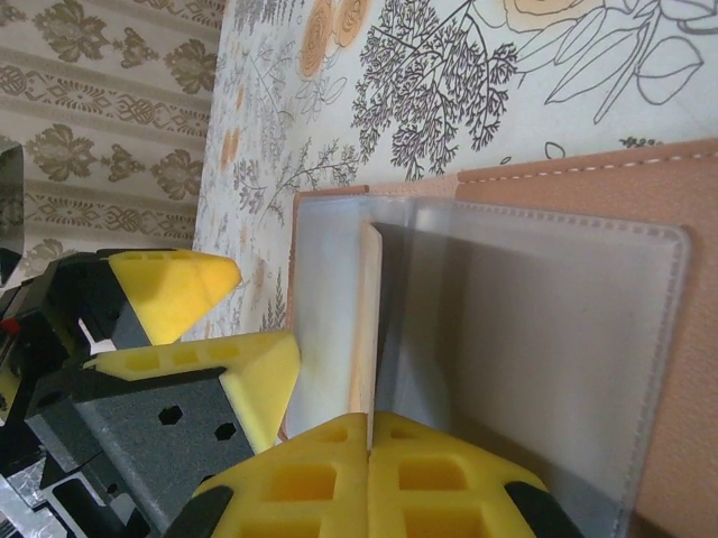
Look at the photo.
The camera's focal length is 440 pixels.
How far into the scene is the surface at (x=52, y=144), counting from the camera?
approx. 52 cm
Estimate the distance that separates the surface at (x=104, y=116) and the surface at (x=312, y=379).
approx. 54 cm
How far away from the viewer does the surface at (x=260, y=101) sit?
approx. 29 cm
